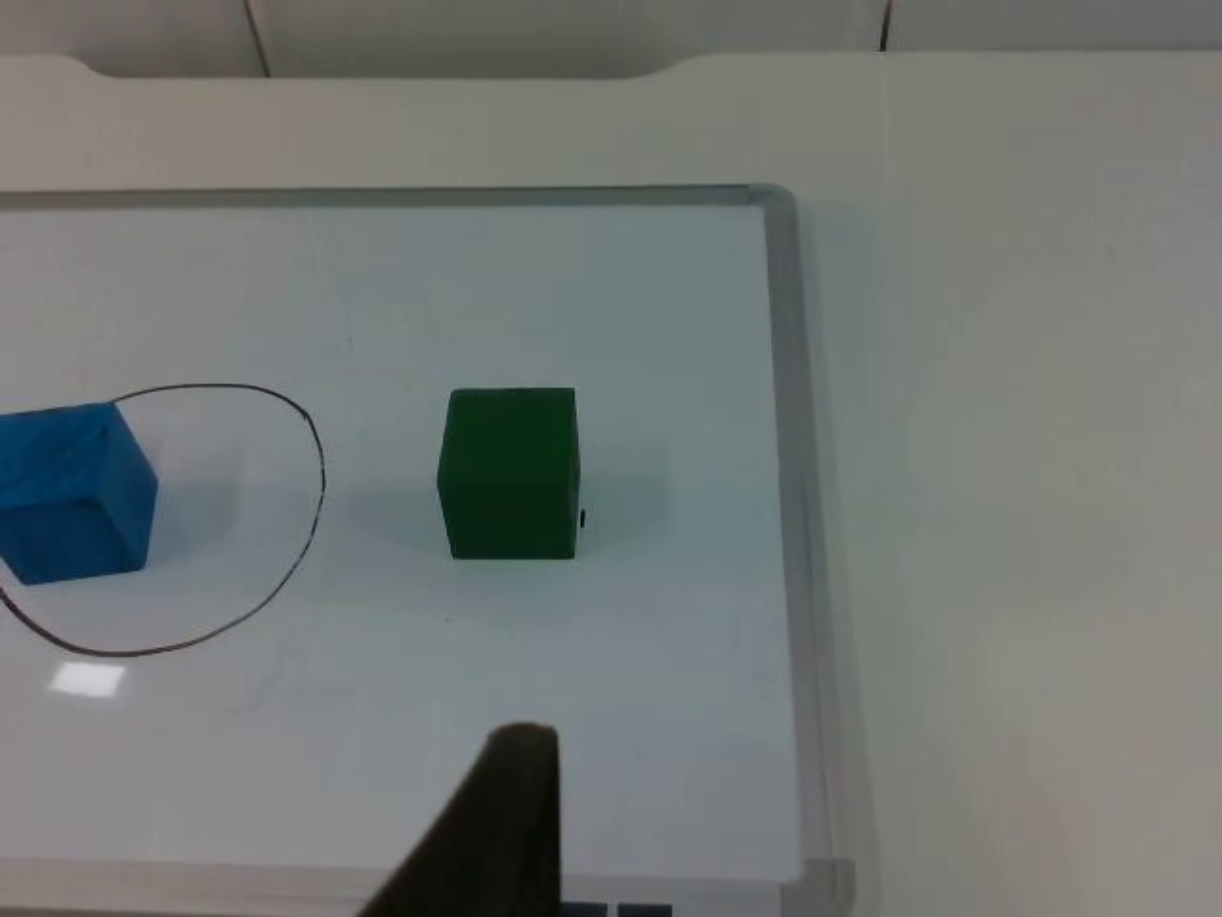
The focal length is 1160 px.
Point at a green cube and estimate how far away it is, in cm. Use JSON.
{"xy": [510, 474], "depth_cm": 42.2}
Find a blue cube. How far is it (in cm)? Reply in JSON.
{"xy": [75, 490], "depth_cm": 43.0}
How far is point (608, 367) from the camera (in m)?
0.529
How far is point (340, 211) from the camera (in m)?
0.616
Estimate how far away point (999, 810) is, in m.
0.388
